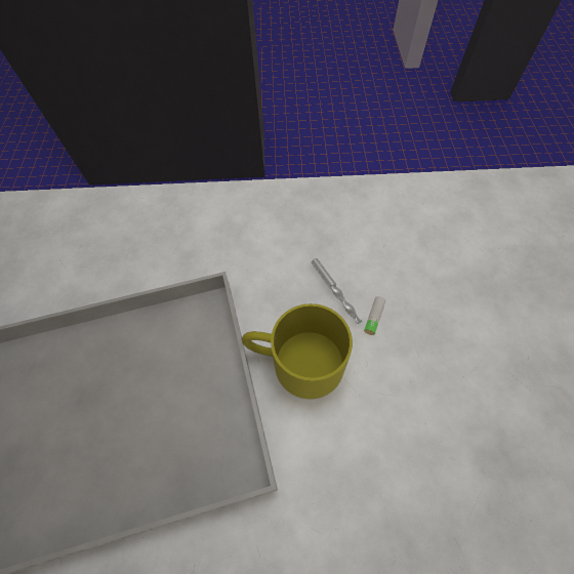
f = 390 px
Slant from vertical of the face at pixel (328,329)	0 degrees
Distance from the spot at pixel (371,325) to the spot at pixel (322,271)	99 mm
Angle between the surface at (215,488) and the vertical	90 degrees
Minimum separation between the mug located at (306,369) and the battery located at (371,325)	37 mm
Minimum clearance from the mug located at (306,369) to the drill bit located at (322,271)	35 mm
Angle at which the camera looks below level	61 degrees
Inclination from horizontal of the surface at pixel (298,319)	90 degrees
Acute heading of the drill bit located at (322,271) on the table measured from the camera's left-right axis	60 degrees
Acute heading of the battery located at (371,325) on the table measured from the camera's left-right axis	67 degrees
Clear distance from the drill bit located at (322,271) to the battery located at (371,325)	5 mm
